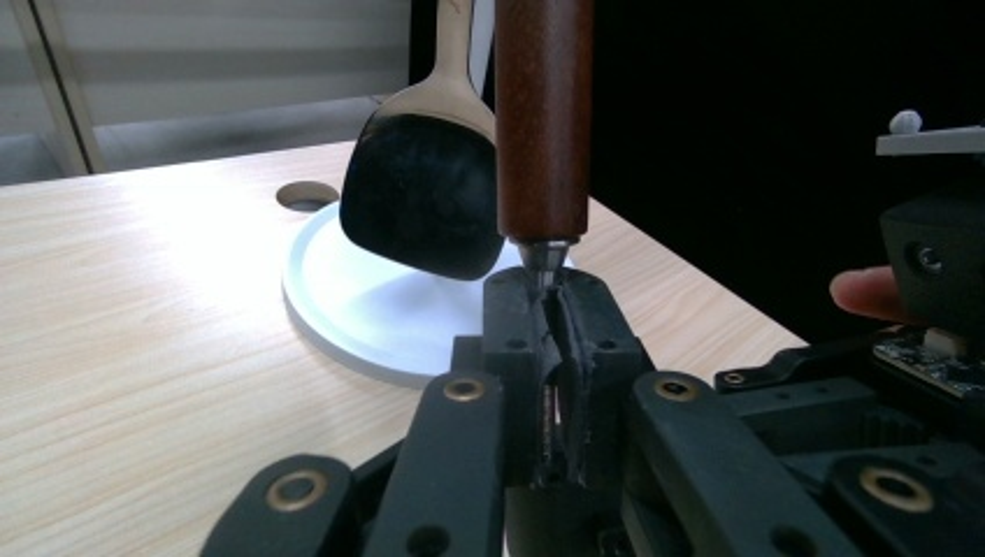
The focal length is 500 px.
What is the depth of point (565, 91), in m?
0.096
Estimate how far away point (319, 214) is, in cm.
37.4
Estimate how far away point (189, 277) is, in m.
0.318
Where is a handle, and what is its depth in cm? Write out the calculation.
Location: (542, 117)
Edge pixels: (498, 121), (591, 121)
Size in pixels = 591 - 498 = 93 px
Real size ≈ 1.8 cm
Distance = focal length * real size / size in pixels = 500 * 1.8 / 93 = 9.7 cm
